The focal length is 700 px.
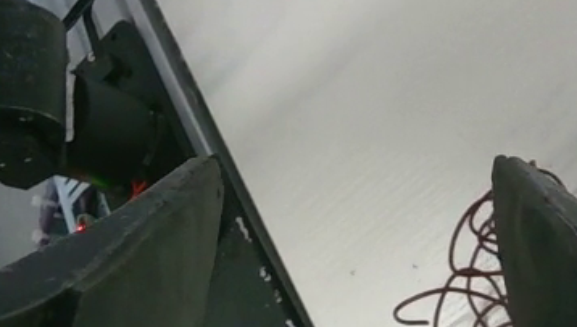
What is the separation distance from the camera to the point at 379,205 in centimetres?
35.3

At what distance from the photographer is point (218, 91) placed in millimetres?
445

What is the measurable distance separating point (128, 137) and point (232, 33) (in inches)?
3.66

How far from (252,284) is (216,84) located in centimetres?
13.1

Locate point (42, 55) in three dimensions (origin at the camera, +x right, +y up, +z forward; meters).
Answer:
(-0.127, 0.057, 0.372)

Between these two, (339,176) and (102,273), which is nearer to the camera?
(102,273)

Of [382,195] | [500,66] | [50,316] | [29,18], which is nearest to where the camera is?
[50,316]

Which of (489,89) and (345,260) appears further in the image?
(345,260)

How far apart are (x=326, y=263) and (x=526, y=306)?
0.25m

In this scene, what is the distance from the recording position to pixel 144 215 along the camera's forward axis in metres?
0.11

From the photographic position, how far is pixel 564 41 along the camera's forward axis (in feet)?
1.01

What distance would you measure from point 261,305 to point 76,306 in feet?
1.02

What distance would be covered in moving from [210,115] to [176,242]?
0.34 meters

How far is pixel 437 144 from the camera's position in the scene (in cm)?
34.0

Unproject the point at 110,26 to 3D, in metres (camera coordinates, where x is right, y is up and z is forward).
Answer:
(-0.132, 0.104, 0.530)

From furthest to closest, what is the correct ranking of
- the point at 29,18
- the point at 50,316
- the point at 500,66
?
the point at 29,18 → the point at 500,66 → the point at 50,316

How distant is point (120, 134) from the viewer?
427 millimetres

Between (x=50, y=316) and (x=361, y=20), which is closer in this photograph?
(x=50, y=316)

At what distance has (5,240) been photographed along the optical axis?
1.788 ft

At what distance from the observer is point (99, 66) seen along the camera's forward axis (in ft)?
1.66

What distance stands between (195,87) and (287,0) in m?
0.09

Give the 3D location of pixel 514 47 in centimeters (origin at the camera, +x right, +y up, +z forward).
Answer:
(11.0, 5.6, 32.4)

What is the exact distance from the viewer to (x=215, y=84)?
1.473 feet
